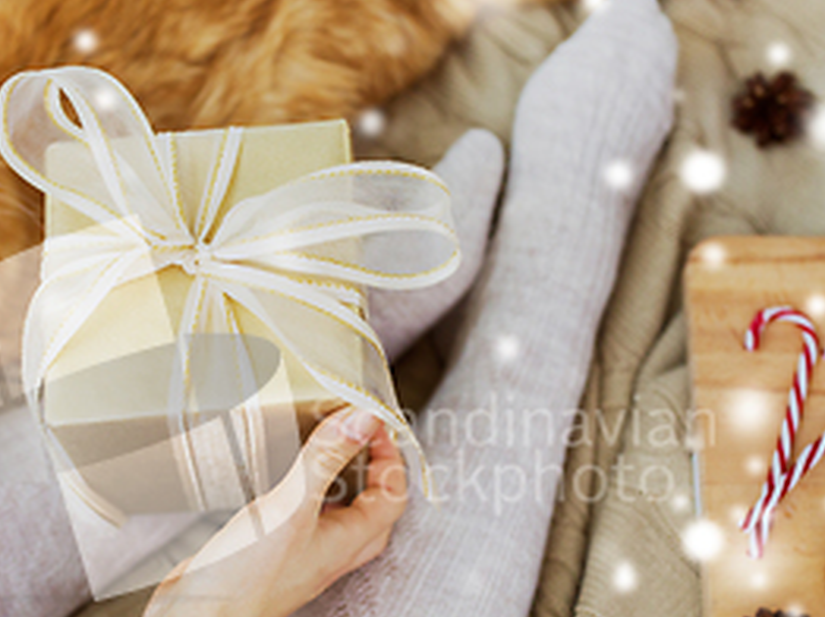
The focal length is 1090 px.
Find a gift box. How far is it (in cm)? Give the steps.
Pixel: (203, 291)
Edges: (105, 73), (272, 486)
Apparent size = sqrt((272 - 105)^2 + (486 - 73)^2) = 445 px
Real size ≈ 20.6 cm
Distance = focal length * real size / apparent size = 1090 * 20.6 / 445 = 50.5 cm
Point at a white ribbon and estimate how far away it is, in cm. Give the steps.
Pixel: (212, 247)
Edges: (1, 152), (448, 275)
Apparent size = sqrt((448 - 1)^2 + (275 - 152)^2) = 464 px
Real size ≈ 21.4 cm
Distance = focal length * real size / apparent size = 1090 * 21.4 / 464 = 50.3 cm
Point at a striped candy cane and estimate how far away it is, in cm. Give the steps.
Pixel: (791, 401)
Edges: (757, 555), (791, 306)
Apparent size = sqrt((791 - 757)^2 + (555 - 306)^2) = 251 px
Real size ≈ 14.6 cm
Distance = focal length * real size / apparent size = 1090 * 14.6 / 251 = 63.4 cm
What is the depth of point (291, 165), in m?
0.52
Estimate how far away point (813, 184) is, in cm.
76.1
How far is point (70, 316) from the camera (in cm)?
49.2
